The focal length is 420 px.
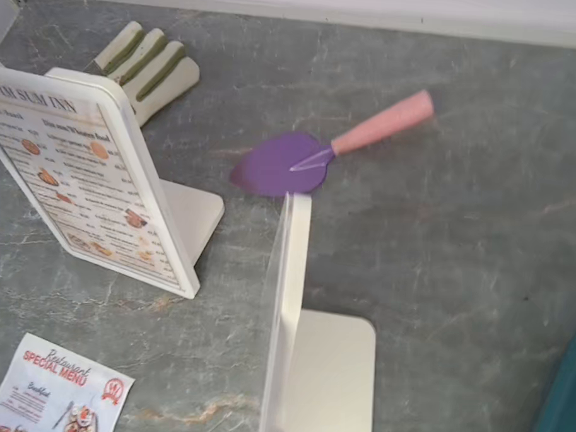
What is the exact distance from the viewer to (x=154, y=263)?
384 mm

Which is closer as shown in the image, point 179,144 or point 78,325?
point 78,325

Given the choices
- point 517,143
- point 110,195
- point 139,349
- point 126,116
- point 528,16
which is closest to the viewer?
point 126,116

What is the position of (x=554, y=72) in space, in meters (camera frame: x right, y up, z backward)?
(0.268, 0.133, -0.462)

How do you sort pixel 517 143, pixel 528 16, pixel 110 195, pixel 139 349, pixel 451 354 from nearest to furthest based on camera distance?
pixel 110 195, pixel 451 354, pixel 139 349, pixel 517 143, pixel 528 16

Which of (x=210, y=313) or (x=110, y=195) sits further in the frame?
(x=210, y=313)

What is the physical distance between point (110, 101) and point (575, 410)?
387 mm

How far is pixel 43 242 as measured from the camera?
46.7 centimetres

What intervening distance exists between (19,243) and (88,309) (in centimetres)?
13.1

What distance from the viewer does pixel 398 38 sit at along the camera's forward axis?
517mm

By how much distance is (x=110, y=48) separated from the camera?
578 millimetres

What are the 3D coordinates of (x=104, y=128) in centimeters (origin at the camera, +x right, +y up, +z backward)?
(-12.0, 5.2, -27.3)

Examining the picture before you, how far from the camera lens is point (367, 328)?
1.229ft

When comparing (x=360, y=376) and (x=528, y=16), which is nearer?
(x=360, y=376)

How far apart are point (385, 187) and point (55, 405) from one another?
380 millimetres

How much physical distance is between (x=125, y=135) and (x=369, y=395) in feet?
0.876

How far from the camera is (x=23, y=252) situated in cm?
46.6

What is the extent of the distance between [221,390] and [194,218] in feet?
0.538

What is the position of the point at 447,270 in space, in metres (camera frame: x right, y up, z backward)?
(0.142, -0.047, -0.389)

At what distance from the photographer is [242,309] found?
15.72 inches

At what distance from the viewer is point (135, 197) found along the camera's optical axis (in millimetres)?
315

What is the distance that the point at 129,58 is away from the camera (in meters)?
0.569

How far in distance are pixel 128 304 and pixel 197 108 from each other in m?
0.232
